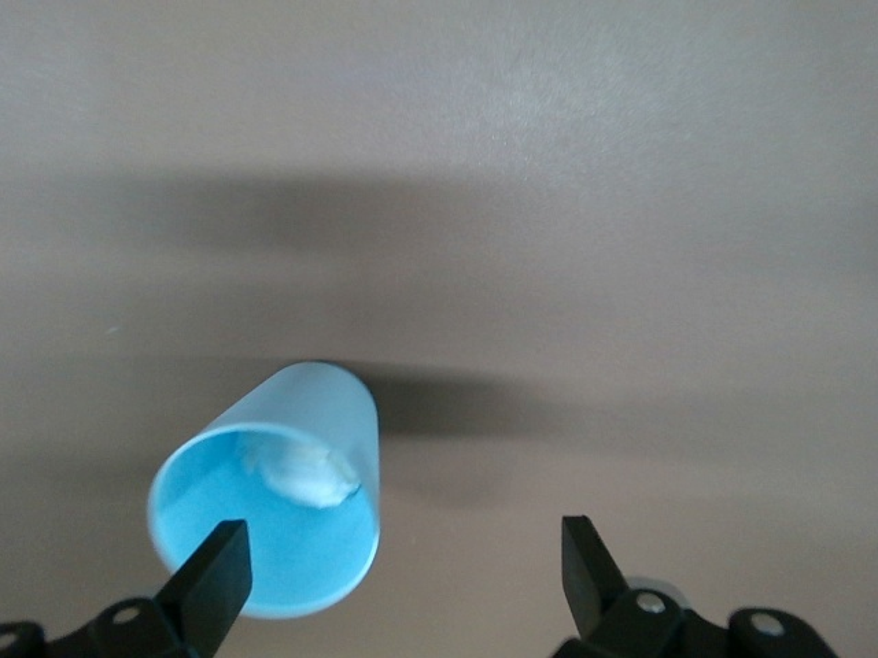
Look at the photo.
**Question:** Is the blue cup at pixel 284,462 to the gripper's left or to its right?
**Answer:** Left.

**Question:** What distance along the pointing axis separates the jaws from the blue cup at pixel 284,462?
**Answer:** 76mm from the fingertips.

